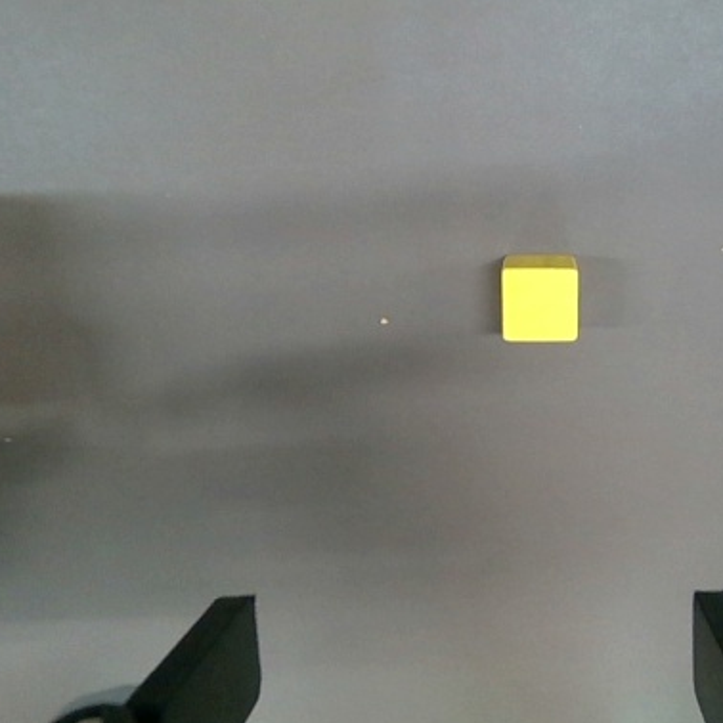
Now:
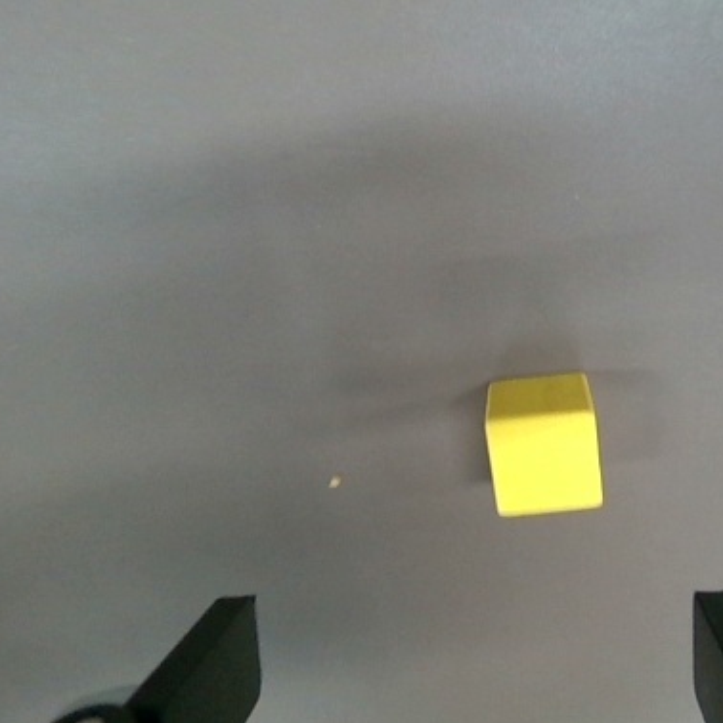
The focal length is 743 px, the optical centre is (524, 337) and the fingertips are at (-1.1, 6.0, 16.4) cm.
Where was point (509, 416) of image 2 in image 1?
[518, 267]
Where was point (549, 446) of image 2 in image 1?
[543, 289]
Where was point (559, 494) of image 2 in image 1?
[547, 329]
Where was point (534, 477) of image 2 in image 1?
[531, 313]
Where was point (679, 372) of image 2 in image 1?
[642, 262]
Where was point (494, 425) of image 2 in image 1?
[508, 271]
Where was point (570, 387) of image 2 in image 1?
[563, 260]
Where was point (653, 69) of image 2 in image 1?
[641, 44]
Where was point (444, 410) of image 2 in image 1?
[470, 272]
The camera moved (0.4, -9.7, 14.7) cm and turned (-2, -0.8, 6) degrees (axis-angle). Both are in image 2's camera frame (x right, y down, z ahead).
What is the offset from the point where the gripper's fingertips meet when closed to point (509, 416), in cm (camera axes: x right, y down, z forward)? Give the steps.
Same point in image 1: (518, 267)
Lens distortion: small
Without the rotation = (518, 267) rotated by (2, 0.8, -6) degrees = (520, 241)
Shift in y = 241 - 416 = -175 px
Pixels from centre = 241 - 337 = -96 px
Depth = (focal length × move down - pixels from centre × move ahead) / shift = (743 × (-9.7) - (-96) × 14.7) / (-175) = (-7207.1 - (-1411.2)) / (-175) = -5795.9 / (-175) = 33.1 cm
Right of the camera = (x - centre x) × depth / focal length = (509 - 524) × 33.1 / 743 = -0.7 cm
Down from the camera = (y - centre y) × depth / focal length = (416 - 337) × 33.1 / 743 = 3.5 cm
From the fingertips = (right, down, depth) - fingertips = (-0.7, 3.5, 33.1) - (-1.1, 6.0, 16.4) = (0.4, -2.5, 16.7) cm
Is that point where the fingertips would close? no
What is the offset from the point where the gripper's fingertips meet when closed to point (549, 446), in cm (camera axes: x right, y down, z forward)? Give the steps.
Same point in image 1: (543, 289)
Lens distortion: small
Without the rotation = (543, 289) rotated by (2, 0.8, -6) degrees = (547, 261)
Shift in y = 261 - 446 = -185 px
Pixels from centre = 261 - 337 = -76 px
Depth = (focal length × move down - pixels from centre × move ahead) / shift = (743 × (-9.7) - (-76) × 14.7) / (-185) = (-7207.1 - (-1117.2)) / (-185) = -6089.9 / (-185) = 32.9 cm
Right of the camera = (x - centre x) × depth / focal length = (549 - 524) × 32.9 / 743 = 1.1 cm
Down from the camera = (y - centre y) × depth / focal length = (446 - 337) × 32.9 / 743 = 4.8 cm
From the fingertips = (right, down, depth) - fingertips = (1.1, 4.8, 32.9) - (-1.1, 6.0, 16.4) = (2.2, -1.2, 16.5) cm
Is that point where the fingertips would close? no
